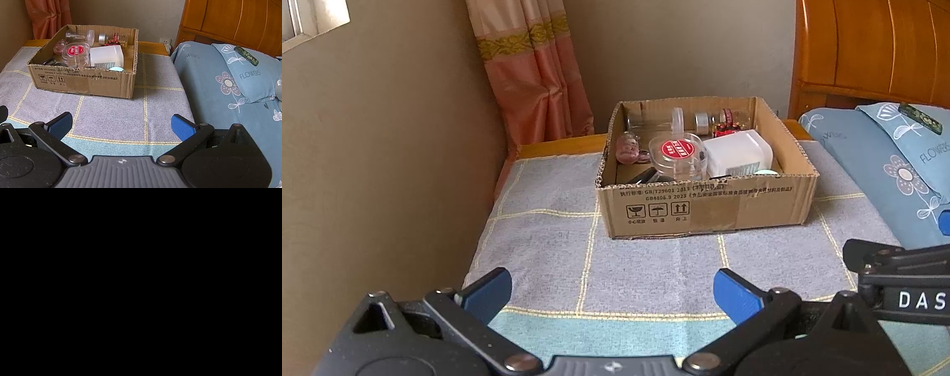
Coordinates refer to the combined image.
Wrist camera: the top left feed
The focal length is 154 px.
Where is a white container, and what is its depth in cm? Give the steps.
Location: (106, 57)
Edges: (90, 59), (123, 56)
Apparent span = sqrt((123 - 90)^2 + (59 - 56)^2) = 33 px
True span: about 8.2 cm
Distance from the camera = focal length * true span / apparent span = 154 * 8.2 / 33 = 38.3 cm
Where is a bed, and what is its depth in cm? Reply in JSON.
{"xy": [220, 91], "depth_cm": 54.3}
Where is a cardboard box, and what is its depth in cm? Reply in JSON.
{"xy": [86, 79], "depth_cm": 32.0}
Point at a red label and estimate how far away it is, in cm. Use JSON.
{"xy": [75, 52], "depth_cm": 38.5}
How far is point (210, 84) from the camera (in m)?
0.572
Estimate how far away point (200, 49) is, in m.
0.763
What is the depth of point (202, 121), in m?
0.457
